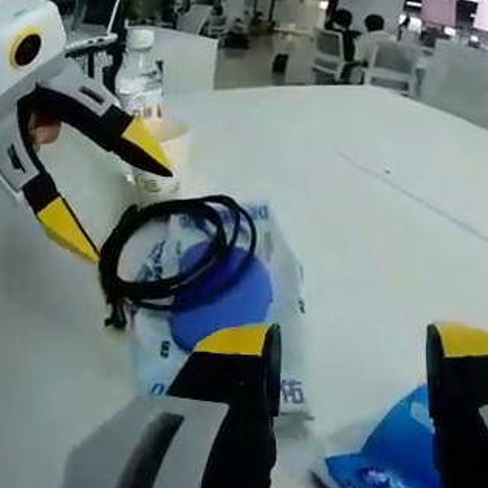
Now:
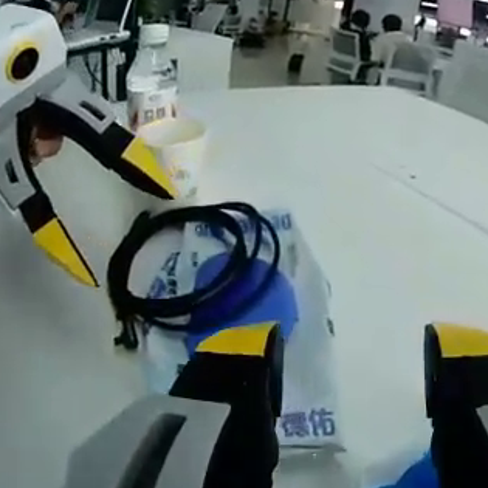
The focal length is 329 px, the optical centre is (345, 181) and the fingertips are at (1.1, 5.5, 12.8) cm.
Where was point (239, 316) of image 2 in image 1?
[218, 298]
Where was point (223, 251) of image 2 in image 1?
[204, 240]
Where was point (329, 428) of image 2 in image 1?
[298, 397]
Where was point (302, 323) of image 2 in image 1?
[276, 303]
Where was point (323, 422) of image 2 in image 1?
[292, 391]
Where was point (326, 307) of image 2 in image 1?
[298, 289]
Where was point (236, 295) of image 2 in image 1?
[215, 278]
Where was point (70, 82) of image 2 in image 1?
[68, 71]
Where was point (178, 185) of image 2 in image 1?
[165, 179]
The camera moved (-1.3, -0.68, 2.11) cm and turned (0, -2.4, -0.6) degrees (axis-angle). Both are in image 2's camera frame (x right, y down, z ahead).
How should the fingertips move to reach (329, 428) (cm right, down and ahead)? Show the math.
Match in image 1: (298, 397)
Lens distortion: too large to triangulate
Depth by eye ≈ 13.7 cm
Right of the camera ≈ -0.9 cm
Down from the camera ≈ 13.0 cm
From the fingertips = (right, down, depth) − fingertips = (-0.9, 13.0, 13.7) − (1.1, 5.5, 12.8) = (-2.0, 7.5, 0.9) cm
Between the fingers? no
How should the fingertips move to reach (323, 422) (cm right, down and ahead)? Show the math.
Match in image 1: (292, 391)
Lens distortion: too large to triangulate
Depth by eye ≈ 14.0 cm
Right of the camera ≈ -1.2 cm
Down from the camera ≈ 12.8 cm
From the fingertips = (right, down, depth) − fingertips = (-1.2, 12.8, 14.0) − (1.1, 5.5, 12.8) = (-2.3, 7.3, 1.2) cm
Between the fingers? no
